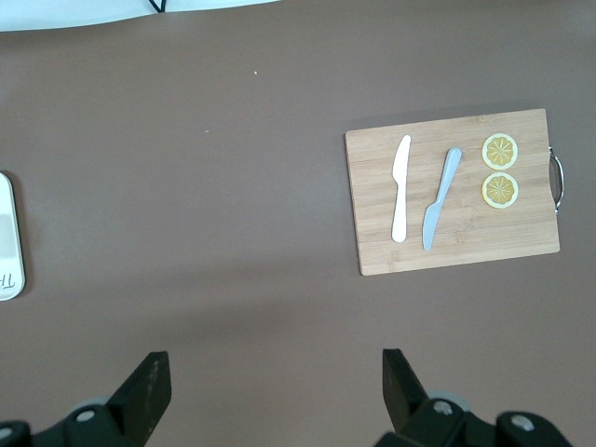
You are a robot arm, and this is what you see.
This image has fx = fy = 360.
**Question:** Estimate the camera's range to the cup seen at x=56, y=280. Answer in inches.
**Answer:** The camera can't see the cup from here.

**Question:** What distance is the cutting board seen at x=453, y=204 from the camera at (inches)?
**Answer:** approximately 23.1 inches

